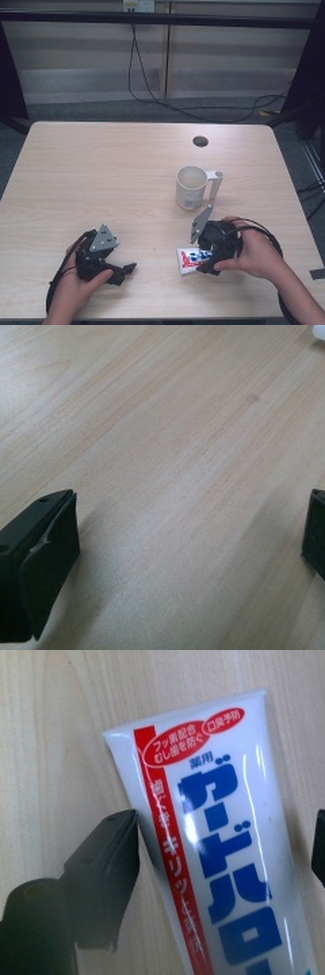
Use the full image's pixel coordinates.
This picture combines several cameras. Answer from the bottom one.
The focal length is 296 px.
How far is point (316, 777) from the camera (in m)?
0.121
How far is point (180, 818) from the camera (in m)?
0.095
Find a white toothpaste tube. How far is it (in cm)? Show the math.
Location: (218, 847)
Endpoints: (151, 857), (285, 832)
Size in the image = √((285 − 151)² + (857 − 832)²) = 136 px
Actual size ≈ 4.3 cm
Distance from the camera = focal length × actual size / size in the image = 296 × 4.3 / 136 = 9.4 cm
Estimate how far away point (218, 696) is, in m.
0.121
